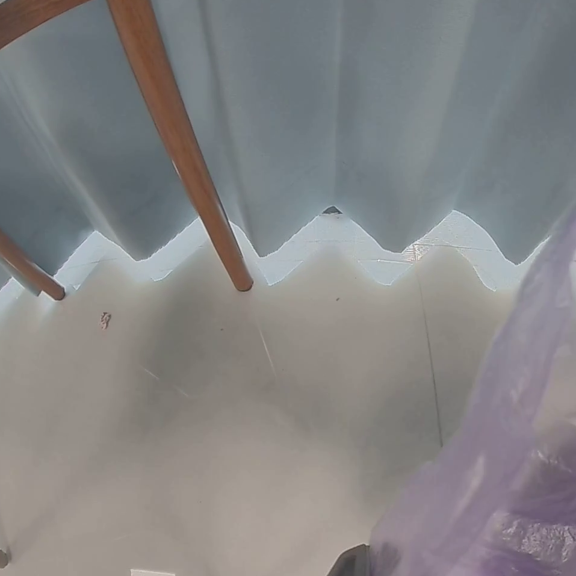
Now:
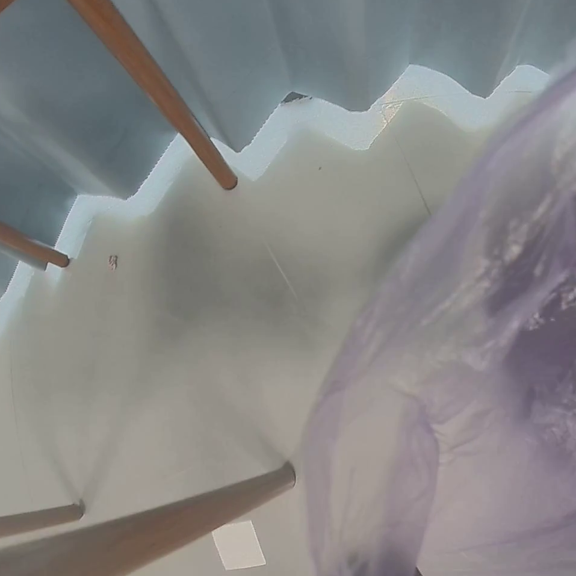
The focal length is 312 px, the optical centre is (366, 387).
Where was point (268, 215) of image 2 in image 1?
[273, 333]
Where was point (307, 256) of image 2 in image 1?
[301, 392]
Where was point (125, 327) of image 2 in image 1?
[98, 395]
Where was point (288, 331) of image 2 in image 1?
[261, 467]
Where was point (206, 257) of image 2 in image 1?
[199, 356]
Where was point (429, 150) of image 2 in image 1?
[449, 306]
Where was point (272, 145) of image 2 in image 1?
[298, 255]
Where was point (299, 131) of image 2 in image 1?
[327, 248]
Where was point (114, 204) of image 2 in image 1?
[124, 258]
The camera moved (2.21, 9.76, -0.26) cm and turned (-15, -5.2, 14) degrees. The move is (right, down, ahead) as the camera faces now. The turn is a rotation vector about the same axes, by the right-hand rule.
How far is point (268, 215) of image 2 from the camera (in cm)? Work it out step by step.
Same point in image 1: (273, 333)
Lens distortion: too large to triangulate
Depth ~ 42.2 cm
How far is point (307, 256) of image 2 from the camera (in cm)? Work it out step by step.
Same point in image 1: (301, 392)
Lens distortion: too large to triangulate
Depth ~ 41.1 cm
